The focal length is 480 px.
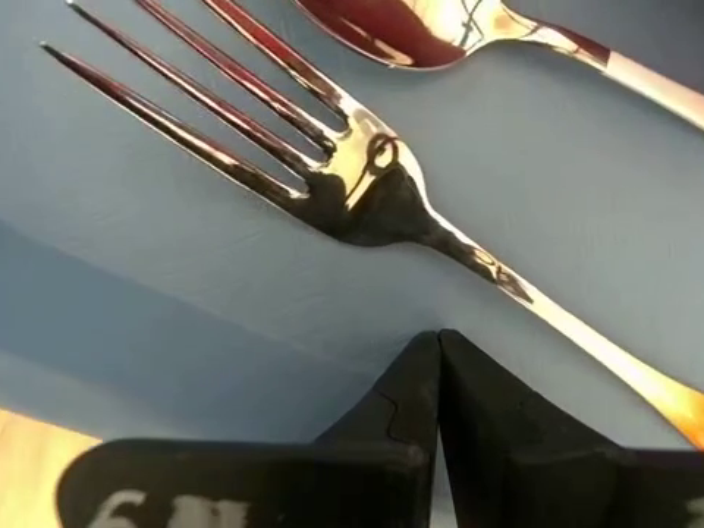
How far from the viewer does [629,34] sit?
0.282 feet

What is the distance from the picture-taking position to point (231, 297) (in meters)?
0.099

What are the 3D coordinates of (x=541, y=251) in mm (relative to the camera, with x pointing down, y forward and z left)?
(-3, 96, -40)

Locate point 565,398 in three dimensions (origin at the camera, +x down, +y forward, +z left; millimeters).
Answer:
(30, 103, -48)

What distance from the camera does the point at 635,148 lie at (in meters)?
0.091

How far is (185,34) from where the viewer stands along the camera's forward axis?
0.294ft

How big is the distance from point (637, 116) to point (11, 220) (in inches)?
4.87

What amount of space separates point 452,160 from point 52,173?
0.076m

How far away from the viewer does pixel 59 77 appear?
91mm

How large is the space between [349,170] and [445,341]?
3.8 cm

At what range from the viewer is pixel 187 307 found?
9.9cm

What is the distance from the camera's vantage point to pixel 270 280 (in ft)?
0.325

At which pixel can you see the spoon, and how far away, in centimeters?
[506,25], 8.4 centimeters

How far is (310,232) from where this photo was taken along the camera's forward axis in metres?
0.098

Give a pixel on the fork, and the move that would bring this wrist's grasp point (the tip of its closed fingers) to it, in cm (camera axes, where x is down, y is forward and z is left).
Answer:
(354,175), offset (-3.8, -1.5, 1.8)

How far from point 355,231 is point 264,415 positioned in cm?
4.5
